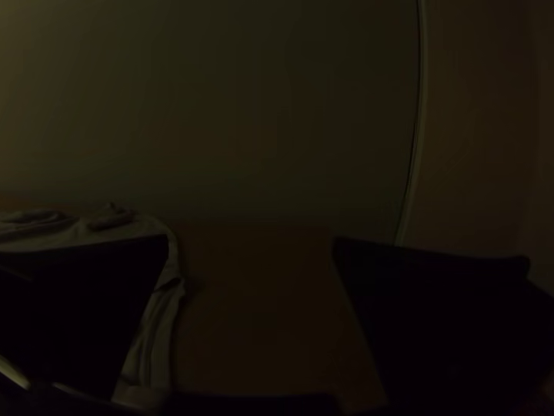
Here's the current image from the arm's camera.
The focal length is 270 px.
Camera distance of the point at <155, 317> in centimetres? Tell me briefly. Approximately 25.1 cm.
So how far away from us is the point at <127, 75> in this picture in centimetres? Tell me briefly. Close to 45.5 cm.
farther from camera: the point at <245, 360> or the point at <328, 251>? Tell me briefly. I think the point at <328, 251>.
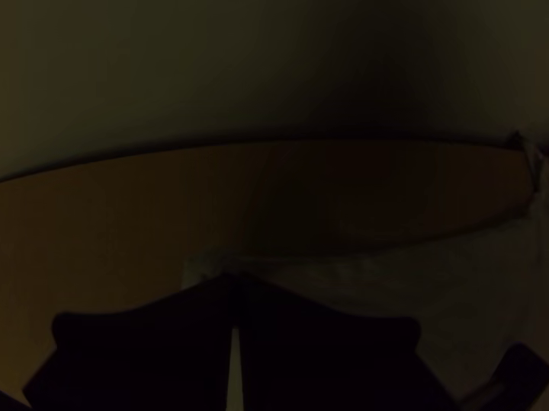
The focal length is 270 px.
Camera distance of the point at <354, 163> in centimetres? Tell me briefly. Approximately 20.2 cm.
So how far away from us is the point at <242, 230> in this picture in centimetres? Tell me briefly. Close to 17.4 cm.
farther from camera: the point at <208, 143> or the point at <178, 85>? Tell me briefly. I think the point at <208, 143>.
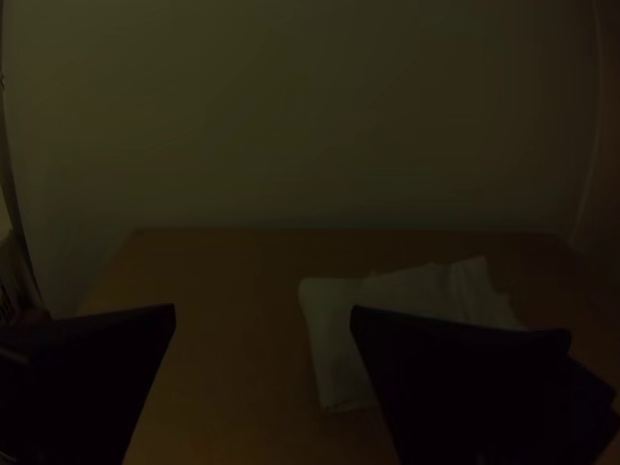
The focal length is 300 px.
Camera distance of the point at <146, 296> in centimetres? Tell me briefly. Approximately 37.3 cm.
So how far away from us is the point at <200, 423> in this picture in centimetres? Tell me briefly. Close to 22.7 cm.
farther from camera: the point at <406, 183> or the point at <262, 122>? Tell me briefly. I think the point at <406, 183>.
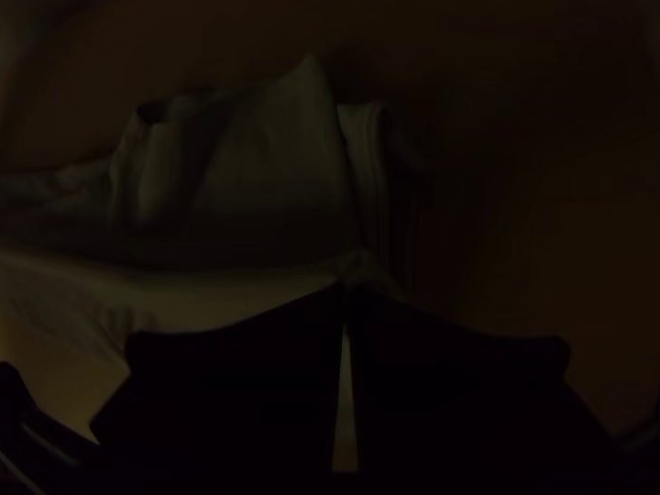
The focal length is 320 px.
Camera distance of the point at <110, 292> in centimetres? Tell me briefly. Approximately 16.0 cm.
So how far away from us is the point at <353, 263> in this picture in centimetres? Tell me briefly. Close to 15.0 cm.
